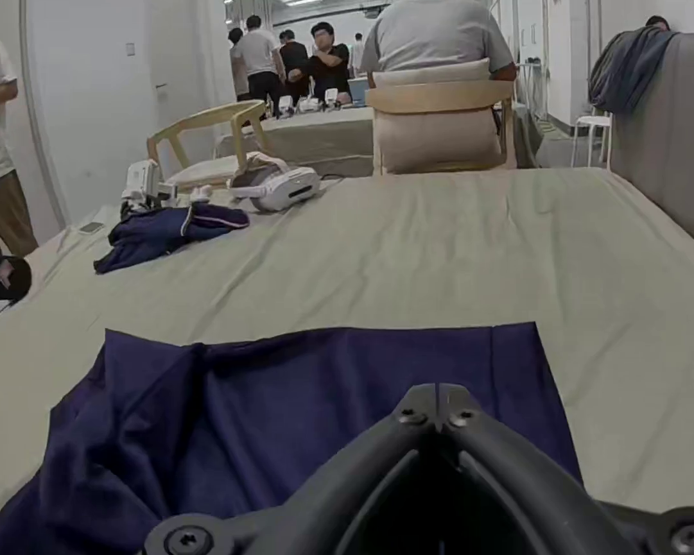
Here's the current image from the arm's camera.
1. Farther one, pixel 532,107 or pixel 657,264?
pixel 532,107
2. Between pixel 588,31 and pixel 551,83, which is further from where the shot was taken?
pixel 551,83
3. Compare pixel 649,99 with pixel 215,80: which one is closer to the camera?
pixel 649,99
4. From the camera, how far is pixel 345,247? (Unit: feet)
about 2.2 feet
